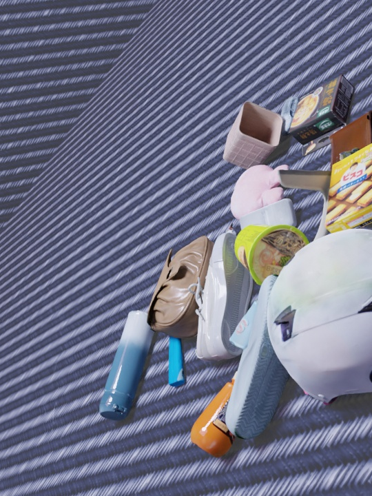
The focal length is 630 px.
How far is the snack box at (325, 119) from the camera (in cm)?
122.3
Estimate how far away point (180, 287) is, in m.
1.182
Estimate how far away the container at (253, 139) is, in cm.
132.0
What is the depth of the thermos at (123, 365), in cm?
128.1
